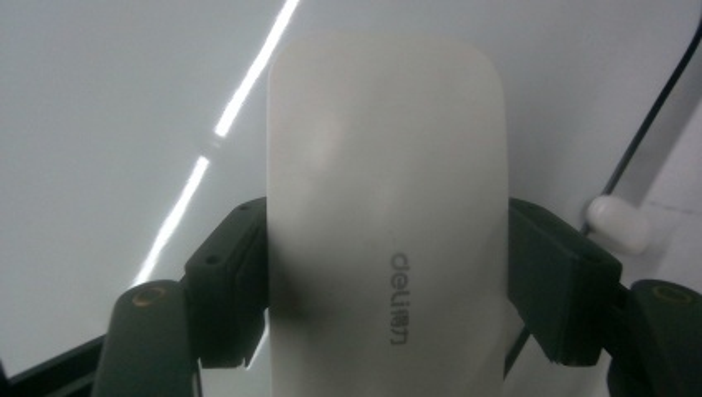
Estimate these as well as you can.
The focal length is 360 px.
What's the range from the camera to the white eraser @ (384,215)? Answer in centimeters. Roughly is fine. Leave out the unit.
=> 9
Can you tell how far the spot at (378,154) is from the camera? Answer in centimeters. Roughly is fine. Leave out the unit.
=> 9
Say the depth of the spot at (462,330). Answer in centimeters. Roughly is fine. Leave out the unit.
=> 9
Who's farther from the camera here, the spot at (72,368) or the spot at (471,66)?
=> spot at (471,66)
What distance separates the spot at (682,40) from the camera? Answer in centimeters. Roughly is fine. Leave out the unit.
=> 12
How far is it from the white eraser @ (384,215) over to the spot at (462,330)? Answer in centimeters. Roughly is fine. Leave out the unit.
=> 3
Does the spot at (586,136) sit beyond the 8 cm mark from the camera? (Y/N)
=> Y
